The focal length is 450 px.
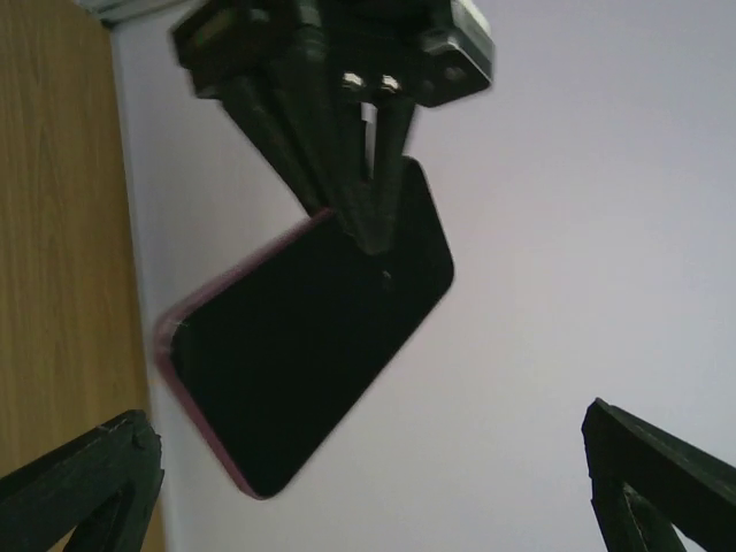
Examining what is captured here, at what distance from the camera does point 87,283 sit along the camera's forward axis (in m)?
0.512

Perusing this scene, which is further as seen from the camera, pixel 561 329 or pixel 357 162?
pixel 561 329

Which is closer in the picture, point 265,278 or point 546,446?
point 265,278

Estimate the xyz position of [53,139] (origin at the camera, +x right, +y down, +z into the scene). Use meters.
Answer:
(-0.360, -0.157, 0.507)

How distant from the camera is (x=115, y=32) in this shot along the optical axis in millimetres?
678

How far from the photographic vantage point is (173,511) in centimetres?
58.2

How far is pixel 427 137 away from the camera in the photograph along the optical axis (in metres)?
0.561

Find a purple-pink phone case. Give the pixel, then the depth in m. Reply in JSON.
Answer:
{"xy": [173, 345], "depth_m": 0.118}

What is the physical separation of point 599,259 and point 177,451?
0.582 m

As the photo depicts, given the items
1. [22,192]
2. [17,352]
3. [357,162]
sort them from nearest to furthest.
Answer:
[357,162]
[17,352]
[22,192]

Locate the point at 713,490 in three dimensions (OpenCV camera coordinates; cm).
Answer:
(4.6, 2.9, 6.0)

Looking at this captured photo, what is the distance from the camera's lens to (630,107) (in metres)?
0.512

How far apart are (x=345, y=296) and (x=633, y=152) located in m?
0.482

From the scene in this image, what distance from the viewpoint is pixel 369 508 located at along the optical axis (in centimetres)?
53.7

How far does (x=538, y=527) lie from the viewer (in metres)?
0.496

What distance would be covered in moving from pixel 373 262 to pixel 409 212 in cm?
3.6

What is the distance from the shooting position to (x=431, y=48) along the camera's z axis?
19.0 centimetres

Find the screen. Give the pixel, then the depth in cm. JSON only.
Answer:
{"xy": [311, 334], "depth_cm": 15.5}

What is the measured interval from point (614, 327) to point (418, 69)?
0.429 metres
